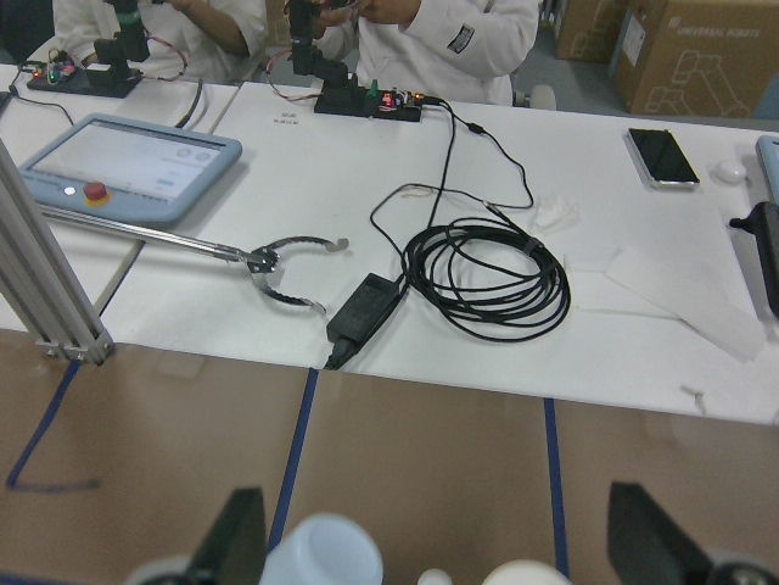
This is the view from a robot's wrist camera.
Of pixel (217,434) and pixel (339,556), pixel (339,556) is higher.
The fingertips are 32.4 centimeters off the table.
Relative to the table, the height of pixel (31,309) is 8.1 centimeters.
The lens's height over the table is 48.1 centimeters.
